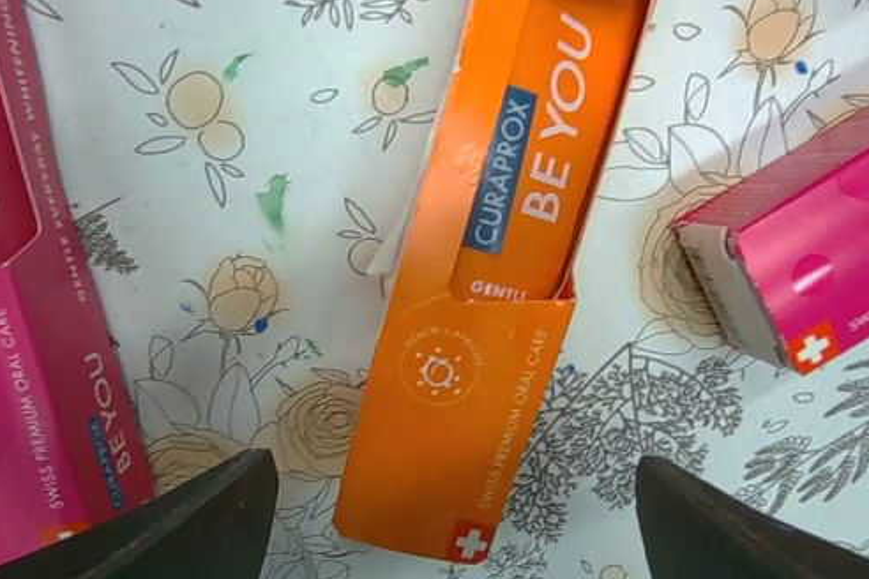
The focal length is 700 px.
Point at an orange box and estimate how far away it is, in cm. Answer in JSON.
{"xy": [483, 302], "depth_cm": 13.8}
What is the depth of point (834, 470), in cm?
19.3
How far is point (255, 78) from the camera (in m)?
0.152
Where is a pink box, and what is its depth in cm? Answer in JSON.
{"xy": [23, 442], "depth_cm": 13.4}
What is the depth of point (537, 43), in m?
0.131
